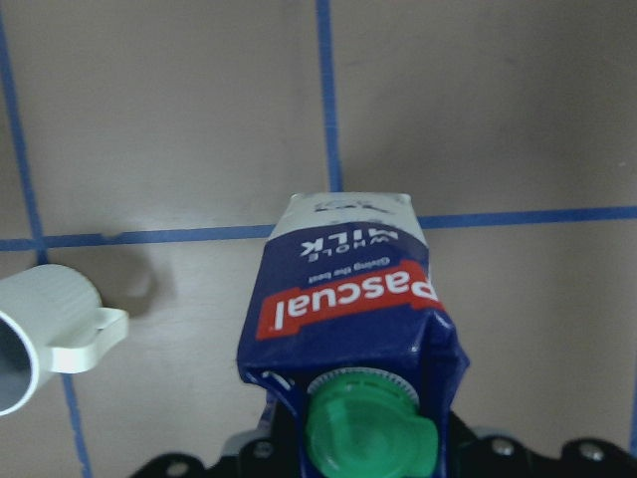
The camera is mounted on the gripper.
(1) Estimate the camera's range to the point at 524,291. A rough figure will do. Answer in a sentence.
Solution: The picture puts the point at 524,291 at a depth of 36 cm.
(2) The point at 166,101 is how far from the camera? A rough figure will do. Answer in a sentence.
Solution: The camera's distance to the point at 166,101 comes out to 35 cm.
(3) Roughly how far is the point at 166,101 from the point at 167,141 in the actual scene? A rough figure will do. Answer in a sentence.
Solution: The vector from the point at 166,101 to the point at 167,141 has a length of 3 cm.
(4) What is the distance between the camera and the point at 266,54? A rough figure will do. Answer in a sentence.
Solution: The point at 266,54 lies at roughly 34 cm from the camera.
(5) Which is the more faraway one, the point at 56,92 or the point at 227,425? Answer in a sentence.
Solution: Measured from the camera, the farther of the point at 56,92 and the point at 227,425 is the point at 227,425.
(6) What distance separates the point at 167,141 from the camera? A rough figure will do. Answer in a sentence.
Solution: Measured from the camera, the point at 167,141 is 35 cm away.
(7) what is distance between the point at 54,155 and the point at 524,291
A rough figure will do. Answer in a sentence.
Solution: The distance separating the point at 54,155 and the point at 524,291 is roughly 38 cm.
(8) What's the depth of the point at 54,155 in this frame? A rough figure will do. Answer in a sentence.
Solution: Looking through the camera, the point at 54,155 is about 36 cm away.
